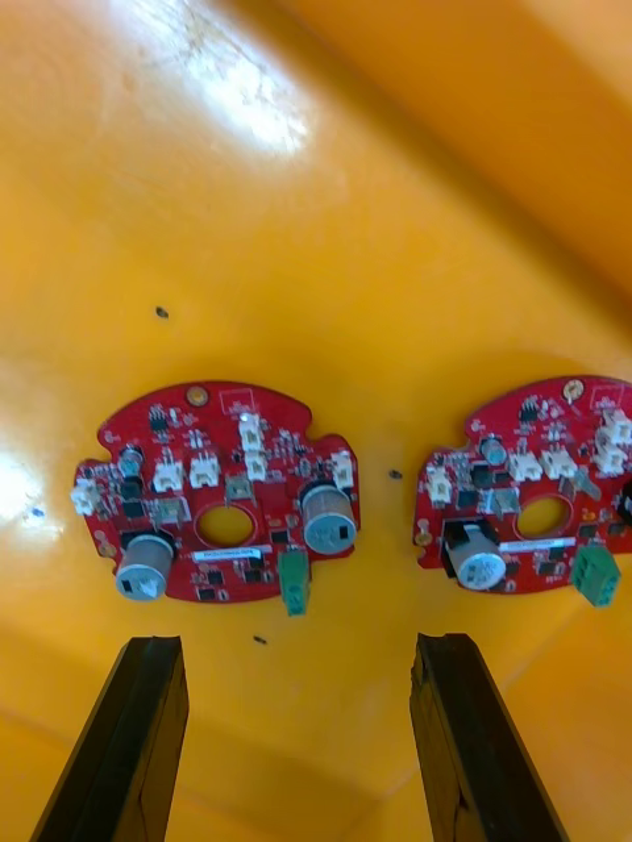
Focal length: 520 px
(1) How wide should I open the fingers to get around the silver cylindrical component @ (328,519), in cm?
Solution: 1.5 centimetres
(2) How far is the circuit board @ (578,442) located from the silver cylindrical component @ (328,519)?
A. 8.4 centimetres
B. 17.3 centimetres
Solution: A
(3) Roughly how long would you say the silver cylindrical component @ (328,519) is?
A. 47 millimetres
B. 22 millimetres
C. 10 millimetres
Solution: B
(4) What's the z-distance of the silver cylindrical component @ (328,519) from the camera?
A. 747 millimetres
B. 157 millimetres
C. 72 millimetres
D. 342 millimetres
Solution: B
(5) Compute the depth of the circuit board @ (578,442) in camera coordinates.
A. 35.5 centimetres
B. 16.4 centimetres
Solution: B
